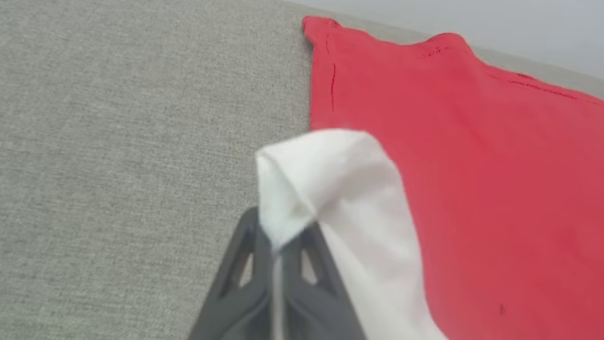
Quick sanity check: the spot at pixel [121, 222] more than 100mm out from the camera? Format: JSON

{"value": true}

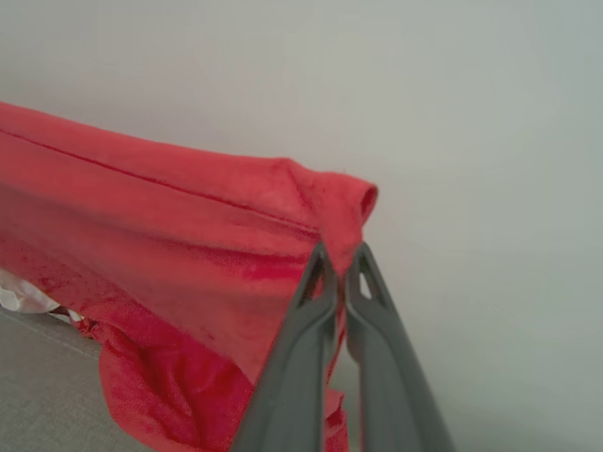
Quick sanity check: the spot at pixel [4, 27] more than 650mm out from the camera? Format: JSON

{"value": false}

